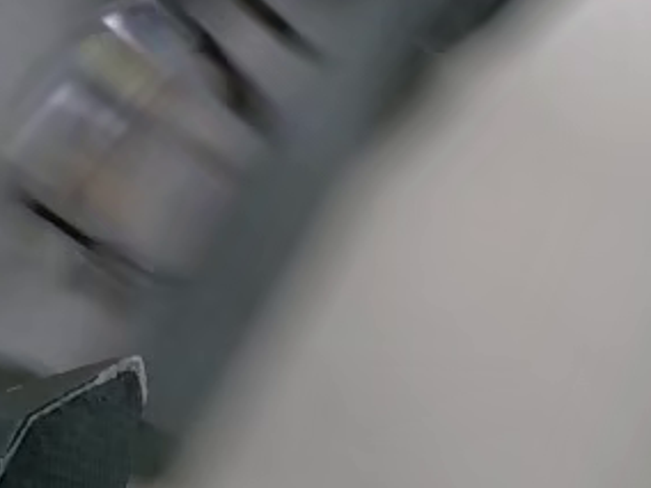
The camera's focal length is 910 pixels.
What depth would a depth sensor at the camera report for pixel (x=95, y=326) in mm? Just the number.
187
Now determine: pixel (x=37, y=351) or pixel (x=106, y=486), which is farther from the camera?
pixel (x=37, y=351)
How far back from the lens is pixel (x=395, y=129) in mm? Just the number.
225
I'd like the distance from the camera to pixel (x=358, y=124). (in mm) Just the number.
213
